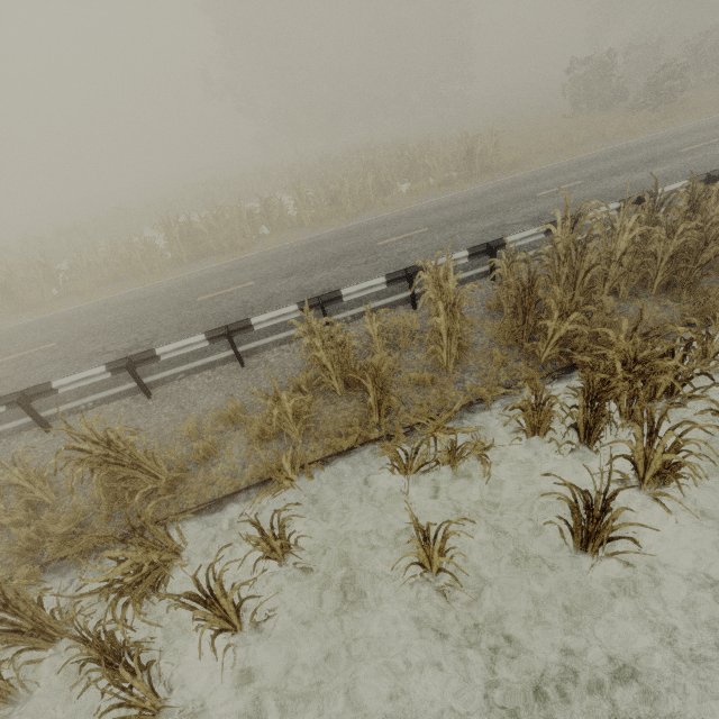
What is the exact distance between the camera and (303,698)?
3.79m

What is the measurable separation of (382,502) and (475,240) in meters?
7.91

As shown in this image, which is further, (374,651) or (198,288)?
(198,288)

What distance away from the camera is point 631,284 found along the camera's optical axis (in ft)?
22.1

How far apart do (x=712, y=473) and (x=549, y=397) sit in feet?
7.83

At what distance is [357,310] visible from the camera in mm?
8477

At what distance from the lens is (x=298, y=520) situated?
209 inches

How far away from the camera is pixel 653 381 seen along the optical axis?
453 cm

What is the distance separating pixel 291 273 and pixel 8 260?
1998 centimetres

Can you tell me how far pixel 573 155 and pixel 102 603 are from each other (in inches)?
854

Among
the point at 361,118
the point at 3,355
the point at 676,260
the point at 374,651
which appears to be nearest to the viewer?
the point at 374,651

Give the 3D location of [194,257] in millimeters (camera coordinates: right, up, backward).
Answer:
(-7253, 4481, -15844)

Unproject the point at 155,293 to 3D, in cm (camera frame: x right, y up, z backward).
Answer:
(-696, 224, -1227)

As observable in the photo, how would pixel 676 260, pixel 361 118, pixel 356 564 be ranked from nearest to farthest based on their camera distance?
pixel 356 564 < pixel 676 260 < pixel 361 118

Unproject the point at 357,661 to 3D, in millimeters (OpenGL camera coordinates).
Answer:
(-18, -3309, -3943)

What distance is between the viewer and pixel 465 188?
51.0ft

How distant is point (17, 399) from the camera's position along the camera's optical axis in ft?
22.3

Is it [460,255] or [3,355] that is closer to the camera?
[460,255]

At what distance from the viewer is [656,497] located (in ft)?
14.4

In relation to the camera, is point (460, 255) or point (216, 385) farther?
point (460, 255)
